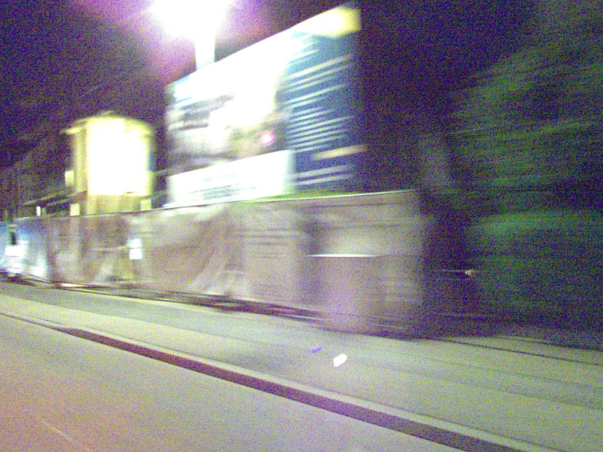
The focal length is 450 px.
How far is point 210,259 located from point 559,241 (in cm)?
570

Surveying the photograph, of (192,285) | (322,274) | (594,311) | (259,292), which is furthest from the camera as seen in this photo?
(192,285)

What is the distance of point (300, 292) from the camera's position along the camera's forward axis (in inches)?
292

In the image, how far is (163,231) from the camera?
9.42 m

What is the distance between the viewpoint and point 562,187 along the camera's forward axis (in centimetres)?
593

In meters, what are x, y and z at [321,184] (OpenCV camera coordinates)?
(0.33, -0.70, 7.84)

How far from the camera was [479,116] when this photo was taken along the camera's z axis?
6.64m

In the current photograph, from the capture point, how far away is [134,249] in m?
10.1

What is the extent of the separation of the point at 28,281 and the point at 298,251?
35.6 ft

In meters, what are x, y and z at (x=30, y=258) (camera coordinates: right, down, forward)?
(-8.26, 0.96, 13.33)

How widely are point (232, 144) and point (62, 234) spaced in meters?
5.87

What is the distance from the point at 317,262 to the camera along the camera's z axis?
23.5 feet

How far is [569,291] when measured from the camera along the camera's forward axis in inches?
222

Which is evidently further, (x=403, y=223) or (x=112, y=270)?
(x=112, y=270)

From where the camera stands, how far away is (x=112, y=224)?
10439 mm

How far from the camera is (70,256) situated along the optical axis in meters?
11.6

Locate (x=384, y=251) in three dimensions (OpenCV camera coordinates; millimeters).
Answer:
(1152, 357, 6486)

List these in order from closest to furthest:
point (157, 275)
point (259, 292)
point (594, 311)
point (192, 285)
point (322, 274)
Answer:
1. point (594, 311)
2. point (322, 274)
3. point (259, 292)
4. point (192, 285)
5. point (157, 275)

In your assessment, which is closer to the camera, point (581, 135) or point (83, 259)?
point (581, 135)

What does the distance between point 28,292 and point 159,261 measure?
15.2 ft

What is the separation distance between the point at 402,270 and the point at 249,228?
122 inches

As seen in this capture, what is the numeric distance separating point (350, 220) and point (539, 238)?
2.42 metres

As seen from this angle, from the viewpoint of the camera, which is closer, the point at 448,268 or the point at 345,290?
the point at 345,290
